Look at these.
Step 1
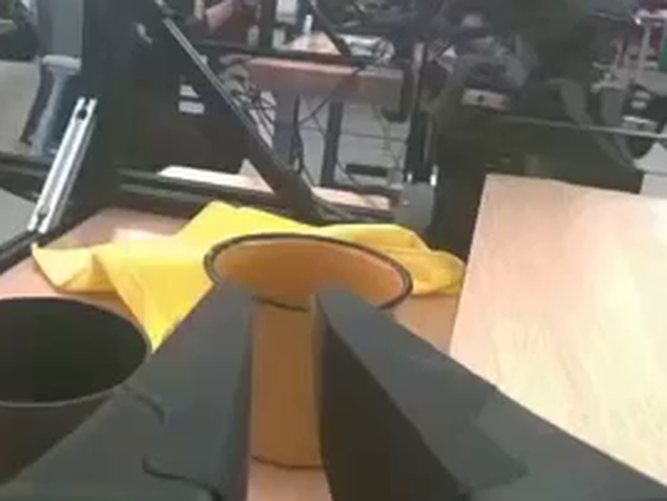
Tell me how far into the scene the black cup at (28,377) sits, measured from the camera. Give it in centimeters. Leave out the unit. 28.5
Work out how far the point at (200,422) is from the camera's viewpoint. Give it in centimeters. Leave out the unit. 7.0
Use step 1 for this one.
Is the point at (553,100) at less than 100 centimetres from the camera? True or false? true
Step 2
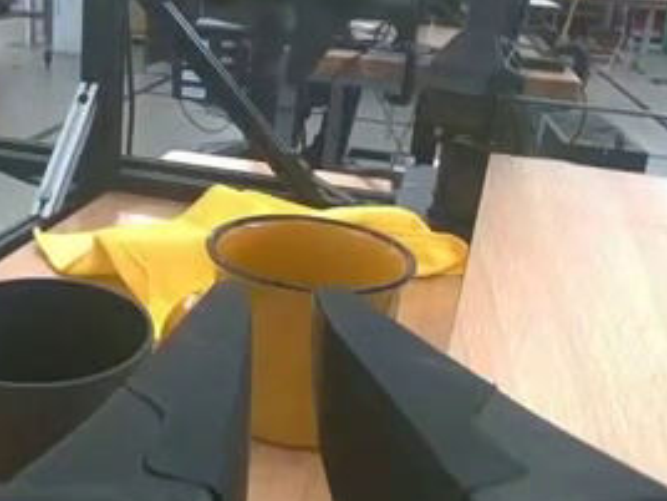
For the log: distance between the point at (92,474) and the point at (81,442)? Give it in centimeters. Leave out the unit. 0.6
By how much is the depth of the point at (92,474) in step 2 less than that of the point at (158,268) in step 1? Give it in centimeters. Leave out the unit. 50.8
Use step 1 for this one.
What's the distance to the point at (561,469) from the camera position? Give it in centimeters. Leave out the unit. 6.7
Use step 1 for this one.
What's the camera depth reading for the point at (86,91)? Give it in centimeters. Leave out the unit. 78.0
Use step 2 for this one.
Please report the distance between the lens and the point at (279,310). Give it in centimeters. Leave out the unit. 40.0
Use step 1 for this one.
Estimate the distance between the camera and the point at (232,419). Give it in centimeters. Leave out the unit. 7.1
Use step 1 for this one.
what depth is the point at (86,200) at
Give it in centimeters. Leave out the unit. 78.9
